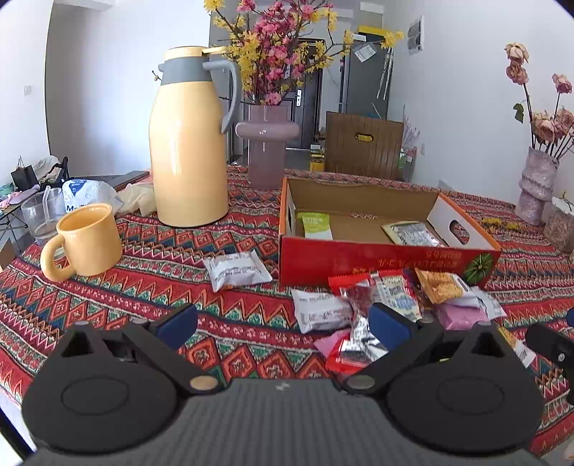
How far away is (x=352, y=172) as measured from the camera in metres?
1.280

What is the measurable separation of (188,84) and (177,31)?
2751mm

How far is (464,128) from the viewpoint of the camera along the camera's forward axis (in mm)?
1195

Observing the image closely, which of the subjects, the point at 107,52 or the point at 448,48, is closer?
the point at 448,48

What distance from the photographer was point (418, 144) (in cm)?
188.6

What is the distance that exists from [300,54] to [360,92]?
276.1 centimetres

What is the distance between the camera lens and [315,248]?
29.6 cm

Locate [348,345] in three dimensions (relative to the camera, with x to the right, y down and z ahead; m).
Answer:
(0.052, 0.086, 0.200)

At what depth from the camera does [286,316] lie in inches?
11.15

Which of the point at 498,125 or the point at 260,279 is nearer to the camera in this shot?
the point at 260,279

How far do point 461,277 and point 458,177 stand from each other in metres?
1.325

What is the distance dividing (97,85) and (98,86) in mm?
35

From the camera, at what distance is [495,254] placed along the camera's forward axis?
0.967 feet

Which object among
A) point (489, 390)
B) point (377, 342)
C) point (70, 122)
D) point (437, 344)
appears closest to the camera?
point (489, 390)

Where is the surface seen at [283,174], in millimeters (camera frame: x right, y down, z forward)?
(0, -157, 636)

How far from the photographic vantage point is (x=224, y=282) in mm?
303

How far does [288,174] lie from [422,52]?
1.974 metres

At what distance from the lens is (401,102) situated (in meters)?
2.242

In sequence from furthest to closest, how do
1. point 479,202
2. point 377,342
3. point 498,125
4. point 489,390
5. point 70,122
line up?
point 70,122
point 498,125
point 479,202
point 377,342
point 489,390

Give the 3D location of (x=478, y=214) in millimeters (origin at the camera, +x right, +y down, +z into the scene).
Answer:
(533, -66, 590)

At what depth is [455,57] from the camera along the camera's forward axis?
3.709ft

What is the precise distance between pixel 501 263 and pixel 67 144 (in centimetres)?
442.8

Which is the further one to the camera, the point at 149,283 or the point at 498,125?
the point at 498,125
